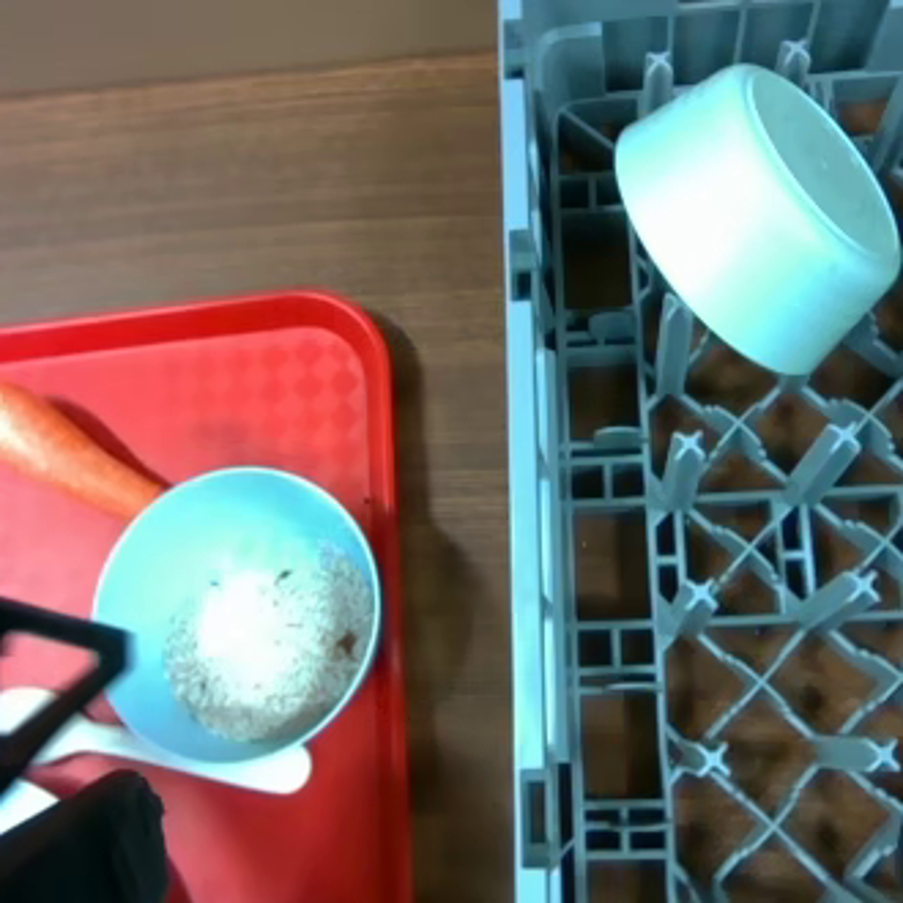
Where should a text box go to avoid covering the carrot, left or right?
right

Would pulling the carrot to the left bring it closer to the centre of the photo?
no

